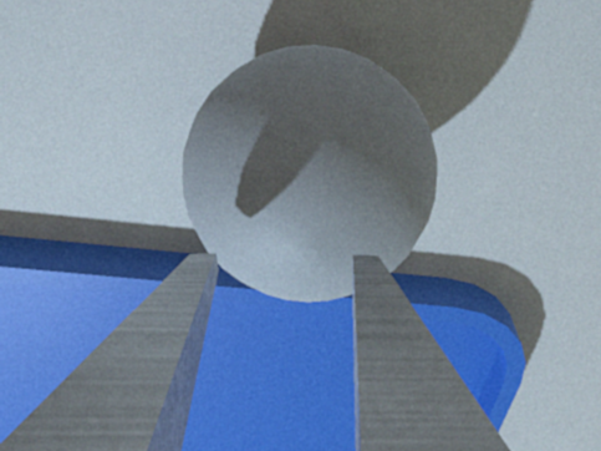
For the fingers to line up with the tray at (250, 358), the hand should shift 25 millimeters to the left.
Straight-line range from the fingertips to the point at (413, 42): 83 millimeters.
Measured along the approach axis, the fingertips are short of the tray by 67 millimeters.
The forward offset of the ball from the gripper's fingertips along the approach axis is 11 millimeters.
With respect to the fingers, the point at (228, 150) is located on the left.
